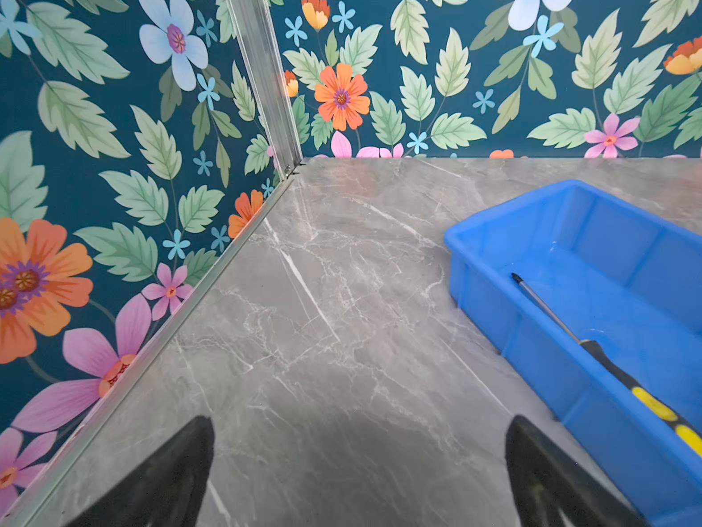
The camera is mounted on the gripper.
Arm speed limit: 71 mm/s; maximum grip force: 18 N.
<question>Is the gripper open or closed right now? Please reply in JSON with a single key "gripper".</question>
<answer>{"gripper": "open"}</answer>
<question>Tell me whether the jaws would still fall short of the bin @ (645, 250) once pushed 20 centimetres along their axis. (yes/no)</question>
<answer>No</answer>
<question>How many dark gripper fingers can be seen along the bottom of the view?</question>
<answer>Two gripper fingers can be seen.</answer>
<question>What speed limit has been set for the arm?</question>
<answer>The arm's speed limit is 71 mm/s.</answer>
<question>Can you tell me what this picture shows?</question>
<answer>A blue plastic tray holding a screwdriver with a black and yellow handle sits on a grey marble-patterned surface, with colourful floral panels behind it and dark gripper fingers at the bottom edge.</answer>
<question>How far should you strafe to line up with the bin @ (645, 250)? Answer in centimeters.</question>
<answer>Best guess: 20.8 centimetres right.</answer>
